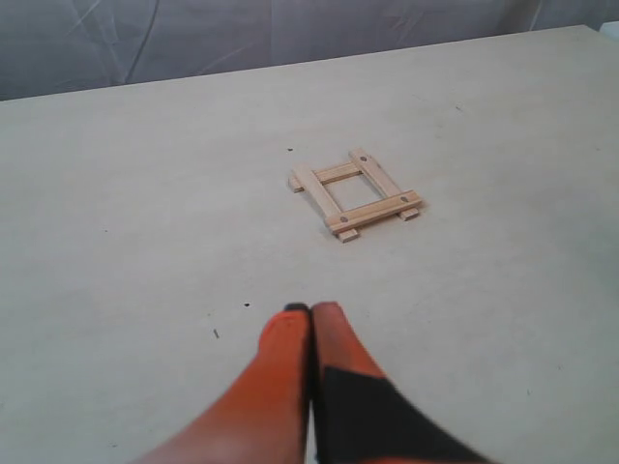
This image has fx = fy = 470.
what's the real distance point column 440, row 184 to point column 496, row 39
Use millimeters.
461 mm.
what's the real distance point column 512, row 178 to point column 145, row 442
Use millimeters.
471 mm.
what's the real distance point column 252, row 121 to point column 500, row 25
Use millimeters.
655 mm.
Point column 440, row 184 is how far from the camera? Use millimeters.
550 mm.
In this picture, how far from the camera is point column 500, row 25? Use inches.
39 in.
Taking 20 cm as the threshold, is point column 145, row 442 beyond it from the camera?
Yes.
